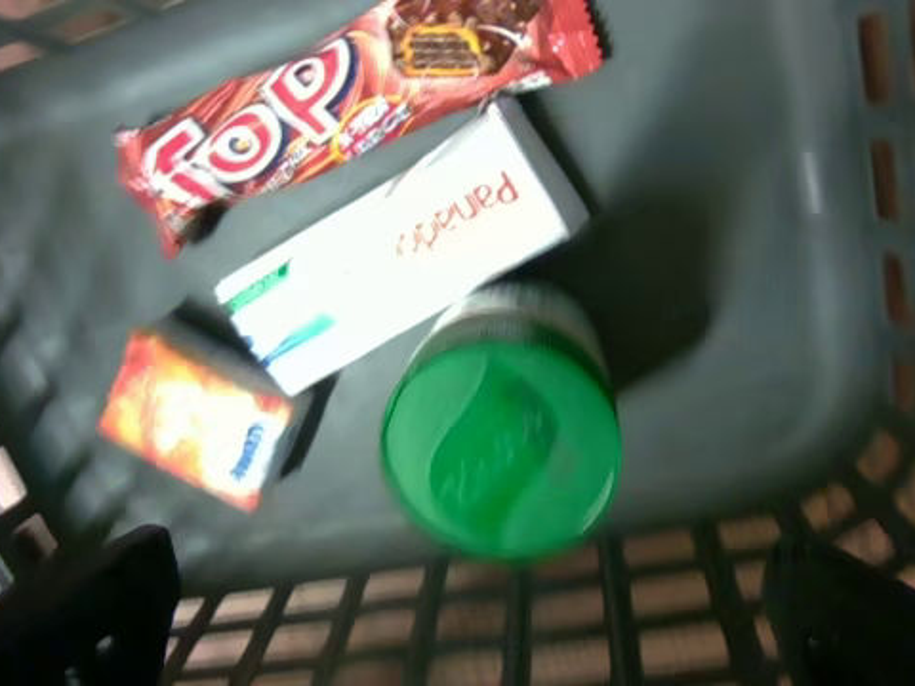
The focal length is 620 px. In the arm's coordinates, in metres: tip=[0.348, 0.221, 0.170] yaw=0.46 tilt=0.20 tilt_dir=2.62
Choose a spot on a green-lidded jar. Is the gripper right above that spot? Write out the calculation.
Green-lidded jar: at (502, 441)
Going straight down, the gripper lands at: (491, 397)
Error right in the picture ≈ 0.003 m
Error up in the picture ≈ -0.012 m
Picture right, in the arm's axes = (cos(yaw), sin(yaw)) = (cos(0.46), sin(0.46)) = (0.896, 0.444)
Picture up, in the arm's axes = (-sin(yaw), cos(yaw)) = (-0.444, 0.896)
Move = error right × picture right + error up × picture up = 0.003 × (0.896, 0.444) + (-0.012) × (-0.444, 0.896) = (0.008, -0.009) m
New position = tip + move = (0.348, 0.221) + (0.008, -0.009) = (0.356, 0.212) m
Length of the move = √(0.008² + (-0.009)²) = 0.012 m
Lined up (within 0.02 m)? 0.012 < 0.02, so yes
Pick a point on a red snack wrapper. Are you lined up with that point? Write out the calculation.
Red snack wrapper: at (429, 54)
Going straight down, the gripper lands at: (491, 397)
Error right in the picture ≈ -0.027 m
Error up in the picture ≈ 0.092 m
Picture right, in the arm's axes = (cos(yaw), sin(yaw)) = (cos(0.46), sin(0.46)) = (0.896, 0.444)
Picture up, in the arm's axes = (-sin(yaw), cos(yaw)) = (-0.444, 0.896)
Move = error right × picture right + error up × picture up = -0.027 × (0.896, 0.444) + 0.092 × (-0.444, 0.896) = (-0.065, 0.070) m
New position = tip + move = (0.348, 0.221) + (-0.065, 0.070) = (0.283, 0.291) m
Length of the move = √((-0.065)² + 0.070²) = 0.096 m
Lined up (within 0.02 m)? 0.096 ≥ 0.02, so no
